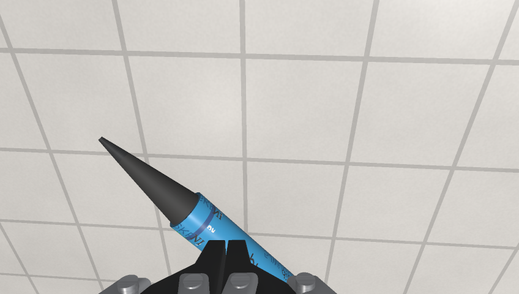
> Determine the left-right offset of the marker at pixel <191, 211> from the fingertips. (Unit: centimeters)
For the fingers to line up with the marker at pixel <191, 211>, the hand should shift 1.2cm to the left.
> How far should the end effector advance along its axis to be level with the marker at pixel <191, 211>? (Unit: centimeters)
Only counting the approach direction, the marker at pixel <191, 211> is forward of the fingertip plane by 0.6cm.
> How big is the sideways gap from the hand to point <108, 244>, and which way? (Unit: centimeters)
The horizontal offset in the image from the tool tip to point <108, 244> is 5.2cm to the left.
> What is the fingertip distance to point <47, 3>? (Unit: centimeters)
Measured from the fingertips, point <47, 3> is 9.1cm away.
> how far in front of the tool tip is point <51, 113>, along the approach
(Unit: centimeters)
The gripper's remaining advance to be level with point <51, 113> is 1.4cm.
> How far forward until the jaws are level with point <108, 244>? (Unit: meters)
The fingertips would draw level with point <108, 244> after a forward move of 0.027m.
